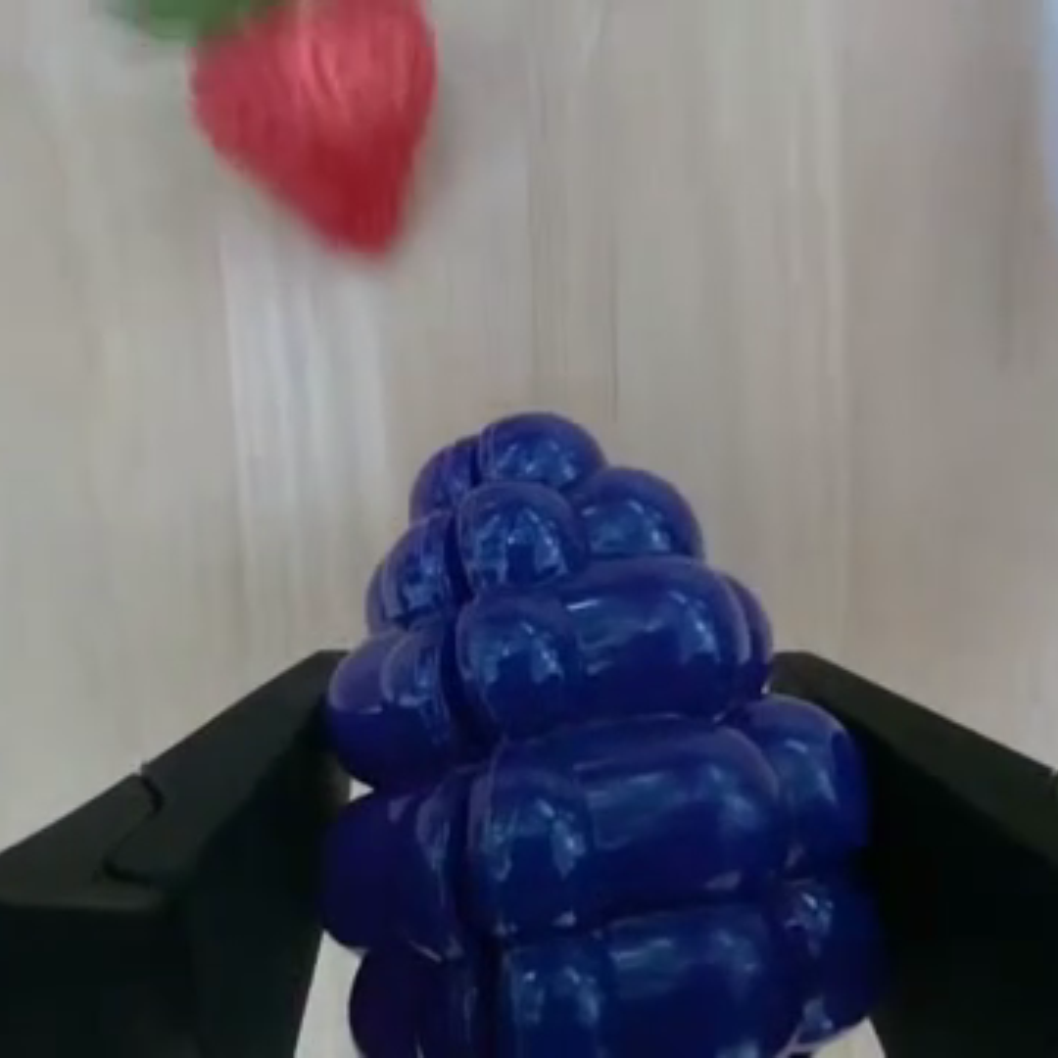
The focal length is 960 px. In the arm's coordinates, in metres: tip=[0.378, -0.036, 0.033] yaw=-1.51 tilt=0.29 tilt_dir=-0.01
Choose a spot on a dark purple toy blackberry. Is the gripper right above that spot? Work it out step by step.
Dark purple toy blackberry: at (592, 894)
Spot straight below the gripper: (574, 703)
Offset right in the image ≈ -0.002 m
Offset up in the image ≈ -0.006 m
Image right, in the arm's axes = (cos(yaw), sin(yaw)) = (cos(-1.51), sin(-1.51)) = (0.061, -0.998)
Image up, in the arm's axes = (-sin(yaw), cos(yaw)) = (0.998, 0.061)
Move = offset right × image right + offset up × image up = -0.002 × (0.061, -0.998) + (-0.006) × (0.998, 0.061) = (-0.006, 0.002) m
New position = tip + move = (0.378, -0.036) + (-0.006, 0.002) = (0.372, -0.034) m
Length of the move = √((-0.006)² + 0.002²) = 0.006 m
Lined up (within 0.02 m)? 0.006 < 0.02, so yes
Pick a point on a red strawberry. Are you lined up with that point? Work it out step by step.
Red strawberry: at (312, 86)
Spot straight below the gripper: (574, 703)
Offset right in the image ≈ -0.031 m
Offset up in the image ≈ 0.072 m
Image right, in the arm's axes = (cos(yaw), sin(yaw)) = (cos(-1.51), sin(-1.51)) = (0.061, -0.998)
Image up, in the arm's axes = (-sin(yaw), cos(yaw)) = (0.998, 0.061)
Move = offset right × image right + offset up × image up = -0.031 × (0.061, -0.998) + 0.072 × (0.998, 0.061) = (0.070, 0.035) m
New position = tip + move = (0.378, -0.036) + (0.070, 0.035) = (0.448, -0.001) m
Length of the move = √(0.070² + 0.035²) = 0.078 m
Lined up (within 0.02 m)? 0.078 ≥ 0.02, so no
